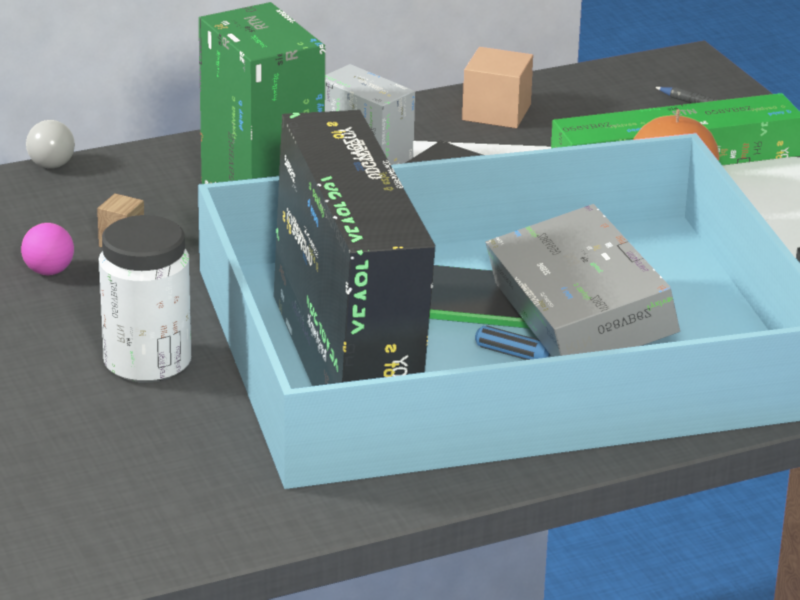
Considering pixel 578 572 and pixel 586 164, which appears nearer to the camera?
pixel 586 164

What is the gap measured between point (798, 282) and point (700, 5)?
286.5 cm

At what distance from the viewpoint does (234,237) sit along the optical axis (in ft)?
6.311

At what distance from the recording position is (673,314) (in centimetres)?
176.6

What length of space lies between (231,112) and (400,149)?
0.166 m

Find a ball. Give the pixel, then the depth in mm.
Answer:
(50, 144), 2054 mm

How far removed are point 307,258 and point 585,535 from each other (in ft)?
4.847

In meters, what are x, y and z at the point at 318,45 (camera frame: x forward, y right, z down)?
(1.917, -0.062, -0.194)

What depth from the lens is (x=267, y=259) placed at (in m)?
1.941

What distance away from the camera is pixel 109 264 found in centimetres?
176.2

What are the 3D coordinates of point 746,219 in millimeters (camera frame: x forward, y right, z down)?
(1891, 260, -61)

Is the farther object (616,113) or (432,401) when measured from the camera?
(616,113)

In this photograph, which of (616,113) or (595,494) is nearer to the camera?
(595,494)

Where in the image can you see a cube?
(497, 87)

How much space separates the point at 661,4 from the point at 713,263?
2712 millimetres

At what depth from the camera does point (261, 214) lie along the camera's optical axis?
6.297ft

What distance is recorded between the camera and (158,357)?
70.27 inches

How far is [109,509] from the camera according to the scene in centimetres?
166.6

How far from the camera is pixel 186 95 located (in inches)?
95.70
